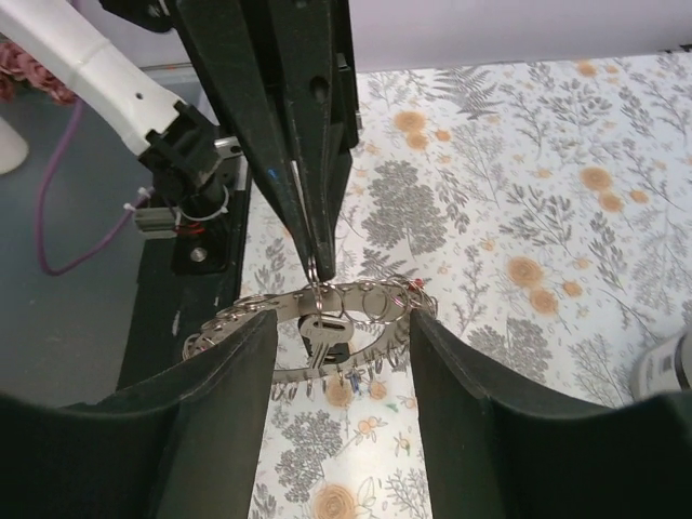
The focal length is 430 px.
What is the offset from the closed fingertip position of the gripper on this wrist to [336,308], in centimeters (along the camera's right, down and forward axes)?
(-0.3, 0.1, 3.9)

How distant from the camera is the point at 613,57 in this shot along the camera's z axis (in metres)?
0.675

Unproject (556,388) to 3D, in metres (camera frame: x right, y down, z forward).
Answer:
(0.214, 0.127, 0.431)

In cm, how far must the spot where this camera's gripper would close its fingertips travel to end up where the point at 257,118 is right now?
8.7

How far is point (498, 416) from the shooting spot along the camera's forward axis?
2.47 inches

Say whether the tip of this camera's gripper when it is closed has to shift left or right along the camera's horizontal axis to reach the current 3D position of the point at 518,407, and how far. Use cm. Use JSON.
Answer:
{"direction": "right", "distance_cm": 2.9}

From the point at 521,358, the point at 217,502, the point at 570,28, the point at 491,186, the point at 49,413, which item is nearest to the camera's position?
the point at 49,413

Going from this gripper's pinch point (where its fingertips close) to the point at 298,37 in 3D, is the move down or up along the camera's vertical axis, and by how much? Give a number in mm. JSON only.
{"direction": "up", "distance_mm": 104}

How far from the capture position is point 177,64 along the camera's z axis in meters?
0.729

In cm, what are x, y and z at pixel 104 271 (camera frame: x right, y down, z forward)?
(-30.6, 1.0, 53.2)

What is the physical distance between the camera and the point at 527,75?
0.665 metres

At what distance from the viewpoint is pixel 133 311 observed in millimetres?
502

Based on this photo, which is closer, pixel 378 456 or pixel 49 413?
pixel 49 413

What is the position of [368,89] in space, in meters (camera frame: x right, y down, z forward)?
(0.034, -0.276, 0.669)

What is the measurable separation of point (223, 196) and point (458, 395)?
19.88 inches

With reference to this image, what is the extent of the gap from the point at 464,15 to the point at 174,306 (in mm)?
618

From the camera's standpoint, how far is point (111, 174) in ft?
2.012

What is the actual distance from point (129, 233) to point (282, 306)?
460mm

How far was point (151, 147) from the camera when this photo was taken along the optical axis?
42.6cm

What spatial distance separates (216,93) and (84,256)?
1.572 feet

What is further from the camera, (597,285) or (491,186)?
(491,186)

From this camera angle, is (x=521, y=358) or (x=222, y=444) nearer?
(x=222, y=444)

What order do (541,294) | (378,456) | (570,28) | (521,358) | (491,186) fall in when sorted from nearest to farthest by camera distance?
(378,456) < (521,358) < (541,294) < (491,186) < (570,28)

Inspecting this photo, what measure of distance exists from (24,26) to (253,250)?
11.84 inches

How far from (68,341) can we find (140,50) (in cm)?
49.6

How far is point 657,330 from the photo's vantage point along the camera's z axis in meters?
0.454

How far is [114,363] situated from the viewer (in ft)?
1.549
